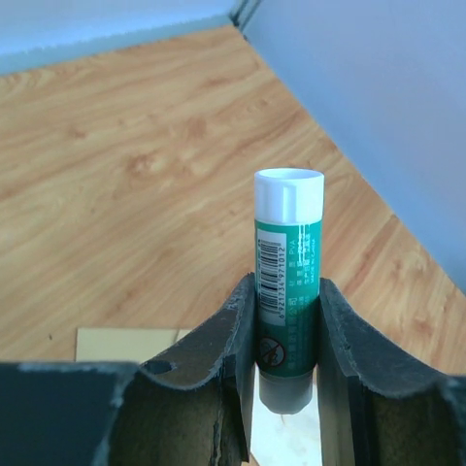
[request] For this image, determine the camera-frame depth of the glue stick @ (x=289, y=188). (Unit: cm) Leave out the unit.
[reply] 10.8
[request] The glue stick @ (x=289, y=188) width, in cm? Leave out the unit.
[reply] 1.8
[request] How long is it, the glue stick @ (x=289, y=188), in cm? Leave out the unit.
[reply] 7.5
